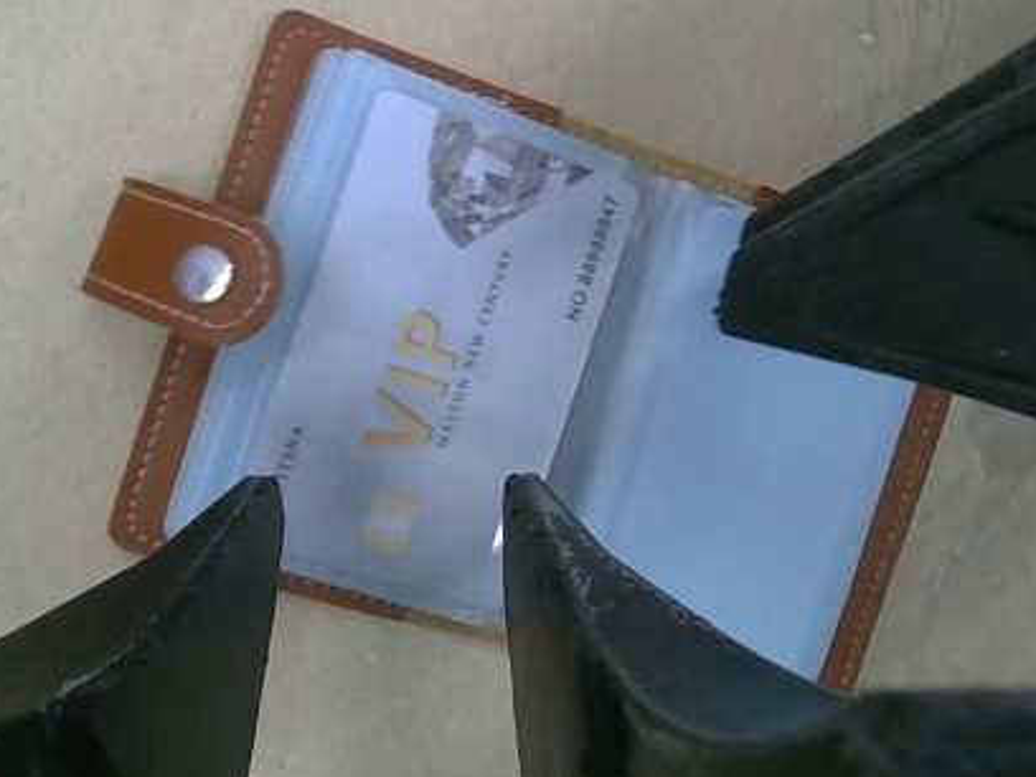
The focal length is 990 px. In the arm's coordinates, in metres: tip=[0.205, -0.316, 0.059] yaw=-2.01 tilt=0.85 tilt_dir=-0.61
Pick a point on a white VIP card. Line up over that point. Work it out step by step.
White VIP card: pixel (468, 265)
Spot straight below the gripper: (362, 466)
Error right in the picture ≈ 0.020 m
Error up in the picture ≈ 0.038 m
Picture right, in the arm's axes = (cos(yaw), sin(yaw)) = (cos(-2.01), sin(-2.01)) = (-0.425, -0.905)
Picture up, in the arm's axes = (-sin(yaw), cos(yaw)) = (0.905, -0.425)
Move = error right × picture right + error up × picture up = 0.020 × (-0.425, -0.905) + 0.038 × (0.905, -0.425) = (0.026, -0.034) m
New position = tip + move = (0.205, -0.316) + (0.026, -0.034) = (0.231, -0.350) m
Length of the move = √(0.026² + (-0.034)²) = 0.043 m
Lined up to begin with (within 0.02 m)? 0.043 ≥ 0.02, so no
